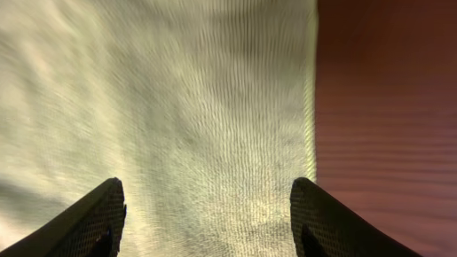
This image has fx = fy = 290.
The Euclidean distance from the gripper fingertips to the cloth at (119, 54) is 98 millimetres.
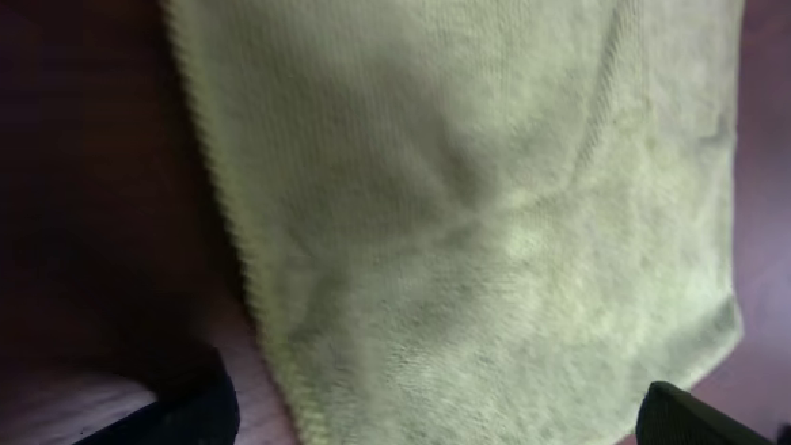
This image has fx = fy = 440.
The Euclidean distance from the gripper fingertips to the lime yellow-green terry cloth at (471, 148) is 75 millimetres.
